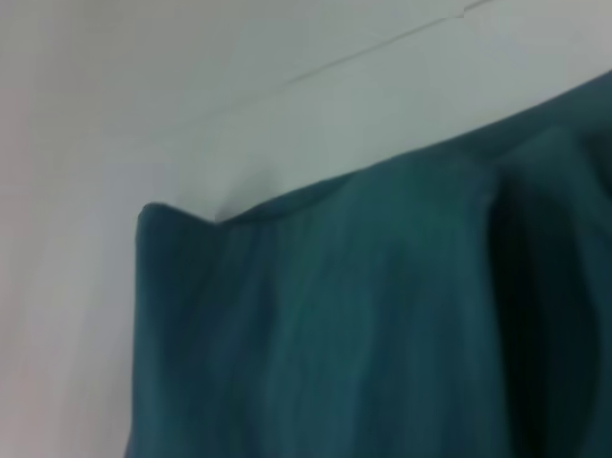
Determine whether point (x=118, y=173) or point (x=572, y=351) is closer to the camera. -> Point (x=572, y=351) sits closer.
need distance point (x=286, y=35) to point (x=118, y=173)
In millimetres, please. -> Estimated: 171 mm.
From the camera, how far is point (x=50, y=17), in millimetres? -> That's 717 mm.
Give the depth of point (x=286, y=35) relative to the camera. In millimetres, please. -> I'd say 427 mm.
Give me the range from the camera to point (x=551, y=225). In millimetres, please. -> Point (x=551, y=225) sits about 243 mm away.
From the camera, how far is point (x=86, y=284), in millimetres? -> Point (x=86, y=284) sits about 484 mm away.
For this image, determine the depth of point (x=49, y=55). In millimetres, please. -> I'd say 682 mm.
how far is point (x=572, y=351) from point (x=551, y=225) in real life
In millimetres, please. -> The distance is about 45 mm.
